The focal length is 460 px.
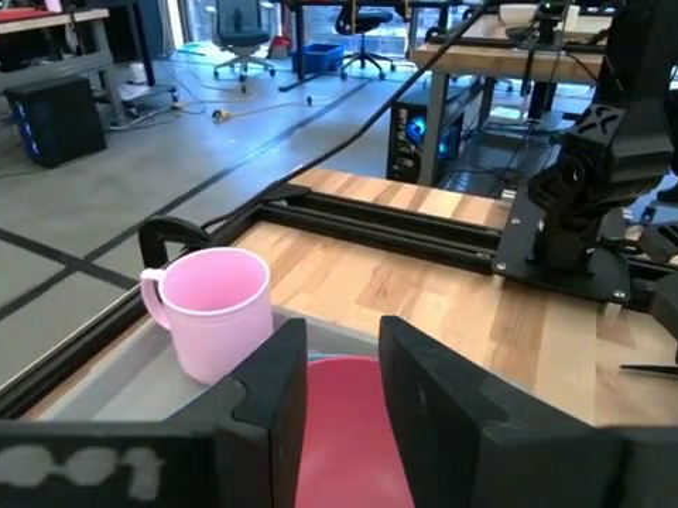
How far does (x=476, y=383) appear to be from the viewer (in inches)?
2.88

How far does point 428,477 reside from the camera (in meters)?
0.08

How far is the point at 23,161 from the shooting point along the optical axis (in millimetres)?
3135

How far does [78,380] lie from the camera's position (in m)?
0.38

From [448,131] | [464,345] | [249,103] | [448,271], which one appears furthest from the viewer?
[249,103]

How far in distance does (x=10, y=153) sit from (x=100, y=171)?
916mm

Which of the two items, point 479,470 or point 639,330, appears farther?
point 639,330

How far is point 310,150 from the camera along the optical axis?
10.875 feet

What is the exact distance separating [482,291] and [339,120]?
11.649ft

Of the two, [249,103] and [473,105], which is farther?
[249,103]

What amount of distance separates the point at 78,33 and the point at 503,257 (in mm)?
3997

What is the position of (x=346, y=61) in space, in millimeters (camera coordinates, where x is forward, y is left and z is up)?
(5195, -80, 2178)

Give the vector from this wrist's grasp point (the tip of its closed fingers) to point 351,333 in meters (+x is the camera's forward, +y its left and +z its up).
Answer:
(0.298, -0.008, -0.051)

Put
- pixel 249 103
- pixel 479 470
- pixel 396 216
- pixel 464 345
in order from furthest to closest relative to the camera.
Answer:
pixel 249 103 > pixel 396 216 > pixel 464 345 > pixel 479 470

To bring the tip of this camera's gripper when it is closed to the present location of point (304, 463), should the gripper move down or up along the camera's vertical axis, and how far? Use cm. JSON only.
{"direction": "down", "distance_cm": 10.9}

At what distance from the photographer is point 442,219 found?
58.7 centimetres

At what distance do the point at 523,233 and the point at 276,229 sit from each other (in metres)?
0.30

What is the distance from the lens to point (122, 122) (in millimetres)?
3698

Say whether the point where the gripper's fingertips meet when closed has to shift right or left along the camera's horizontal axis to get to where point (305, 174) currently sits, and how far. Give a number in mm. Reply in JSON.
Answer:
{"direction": "left", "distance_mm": 57}

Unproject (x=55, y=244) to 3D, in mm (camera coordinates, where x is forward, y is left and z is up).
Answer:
(2222, 1445, 47)

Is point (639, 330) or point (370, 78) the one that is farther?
point (370, 78)

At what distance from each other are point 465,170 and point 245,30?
3763 millimetres

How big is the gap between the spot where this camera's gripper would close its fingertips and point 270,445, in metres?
0.06

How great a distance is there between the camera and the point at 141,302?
45.5cm

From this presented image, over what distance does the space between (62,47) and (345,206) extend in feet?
12.40

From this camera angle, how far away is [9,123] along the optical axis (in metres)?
3.44

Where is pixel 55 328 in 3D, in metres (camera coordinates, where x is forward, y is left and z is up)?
(1.702, 1.109, -0.291)
